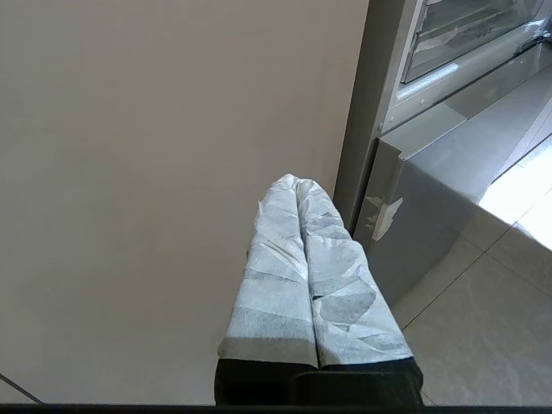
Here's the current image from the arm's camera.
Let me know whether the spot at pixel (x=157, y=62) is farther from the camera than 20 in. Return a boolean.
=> false
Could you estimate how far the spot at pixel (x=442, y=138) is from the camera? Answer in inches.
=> about 23.0 in
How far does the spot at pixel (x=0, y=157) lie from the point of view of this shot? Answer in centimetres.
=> about 27.2 cm
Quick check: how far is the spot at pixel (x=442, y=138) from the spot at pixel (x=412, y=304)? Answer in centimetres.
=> about 71.2 cm
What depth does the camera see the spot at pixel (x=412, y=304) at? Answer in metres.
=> about 1.149 m
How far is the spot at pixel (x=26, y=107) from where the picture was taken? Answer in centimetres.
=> about 26.9 cm
